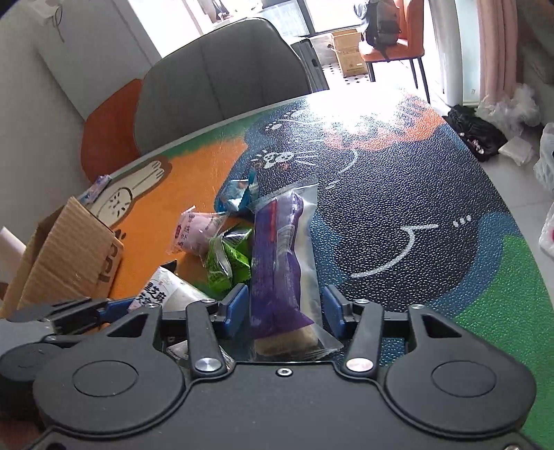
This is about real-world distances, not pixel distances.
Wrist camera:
Measured point to point, the spot at pixel [245, 95] and the spot at pixel [298, 12] are 264.4 centimeters apart.
The spot at pixel [97, 96] sits 75.1 centimeters from the camera.
Depth-wise, the spot at pixel [245, 95] exceeds the spot at pixel [256, 41] by 8.6 centimeters.
Of the spot at pixel [324, 266] and the spot at pixel [373, 162], the more remote from the camera is the spot at pixel [373, 162].
The spot at pixel [257, 155] is at a depth of 30.6 centimeters.
The distance between the camera and the spot at pixel [298, 12] comes out to 212.1 centimeters.
From the spot at pixel [97, 96] to the spot at pixel [256, 41] it is 78.5 centimeters.
